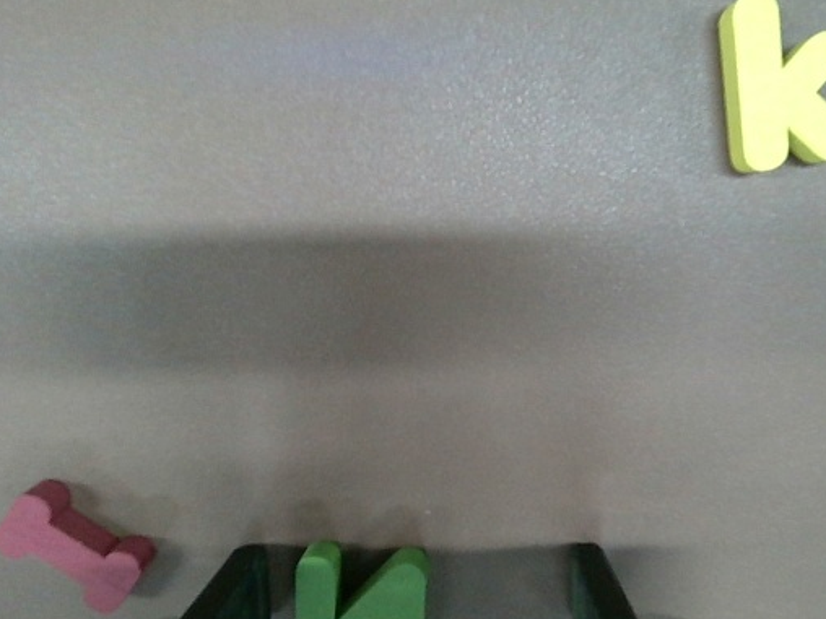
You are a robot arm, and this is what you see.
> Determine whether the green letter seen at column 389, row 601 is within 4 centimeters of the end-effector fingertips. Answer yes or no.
yes
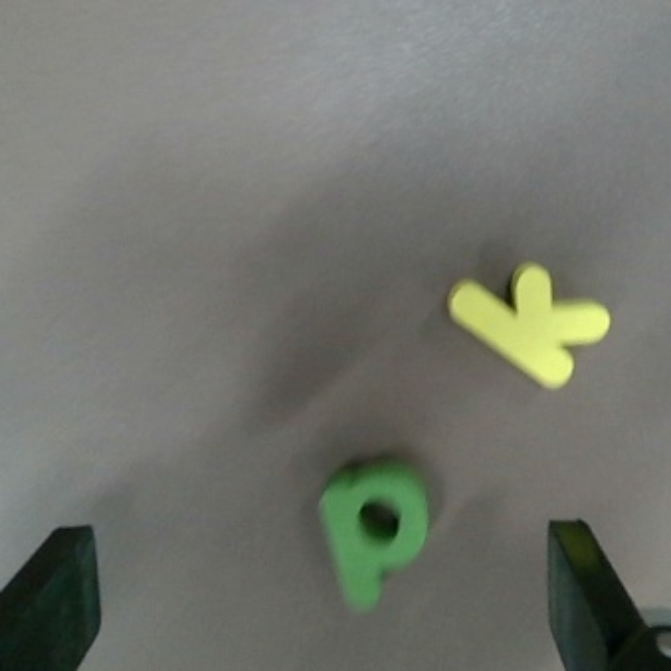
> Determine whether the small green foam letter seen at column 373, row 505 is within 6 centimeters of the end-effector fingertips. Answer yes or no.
yes
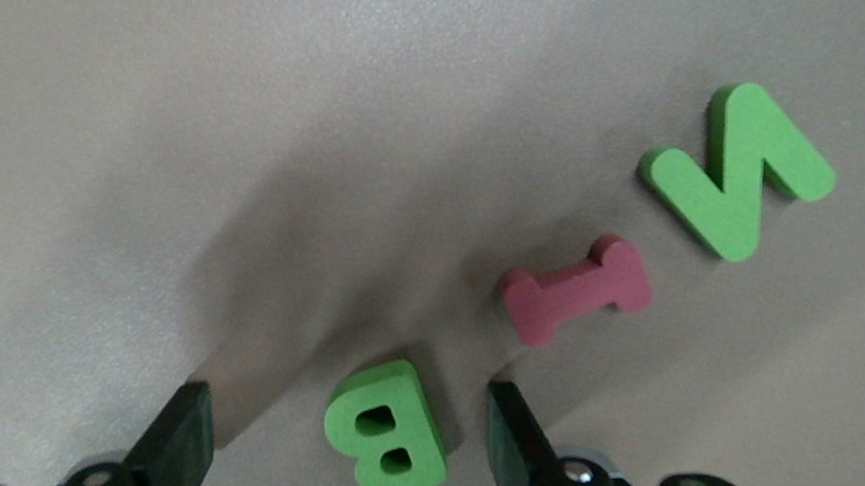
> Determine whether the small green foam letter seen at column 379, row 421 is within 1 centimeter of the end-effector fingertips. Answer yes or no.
no
